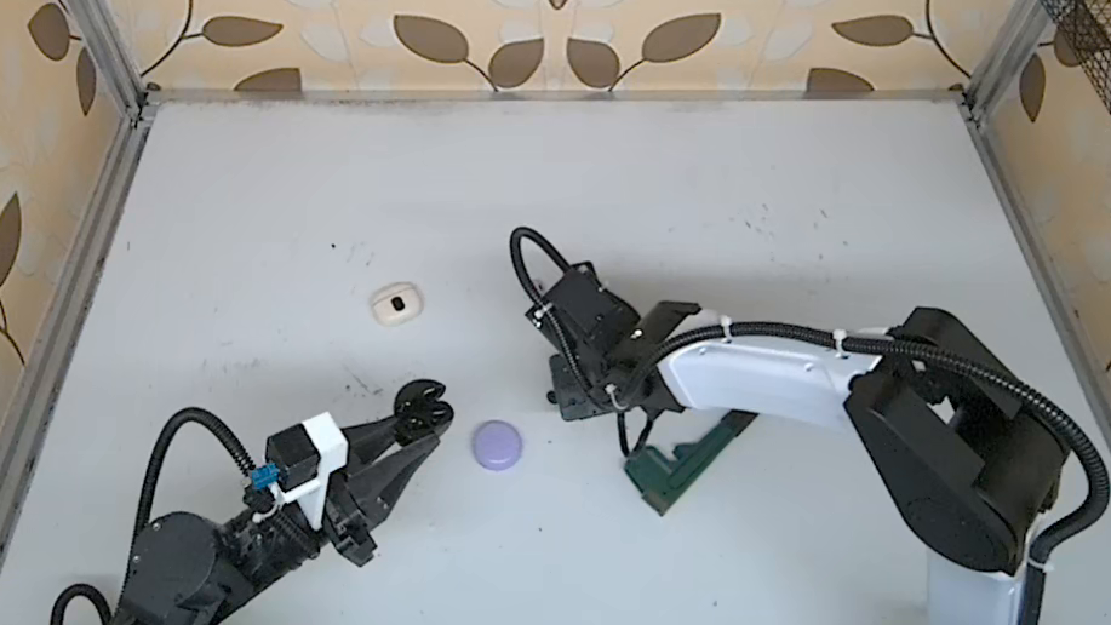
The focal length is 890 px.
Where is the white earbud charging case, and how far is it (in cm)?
(391, 305), 99.1 cm
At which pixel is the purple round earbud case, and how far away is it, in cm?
(497, 446), 90.1 cm
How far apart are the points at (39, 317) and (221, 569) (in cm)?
61.5
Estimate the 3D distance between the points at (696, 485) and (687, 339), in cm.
30.9
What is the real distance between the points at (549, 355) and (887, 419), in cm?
32.5
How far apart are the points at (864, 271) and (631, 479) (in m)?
0.396
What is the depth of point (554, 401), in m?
0.853
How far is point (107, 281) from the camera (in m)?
1.052
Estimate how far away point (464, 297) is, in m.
1.033
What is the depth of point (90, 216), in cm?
116.4
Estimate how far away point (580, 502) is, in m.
0.883
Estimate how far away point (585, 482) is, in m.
0.891
